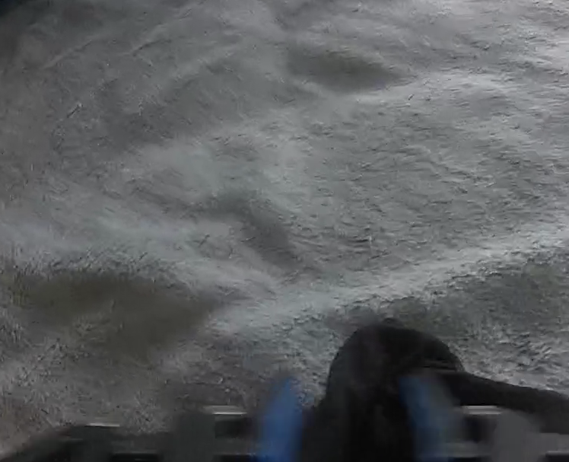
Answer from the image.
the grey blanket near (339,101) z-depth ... 0.25 metres
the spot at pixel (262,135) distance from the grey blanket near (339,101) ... 0.04 metres
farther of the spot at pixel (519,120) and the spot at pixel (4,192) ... the spot at pixel (4,192)
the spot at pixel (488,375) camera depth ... 0.16 metres
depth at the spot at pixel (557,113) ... 0.22 metres
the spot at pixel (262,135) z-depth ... 0.25 metres
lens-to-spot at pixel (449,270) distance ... 0.19 metres
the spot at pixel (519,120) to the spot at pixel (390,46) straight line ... 0.08 metres
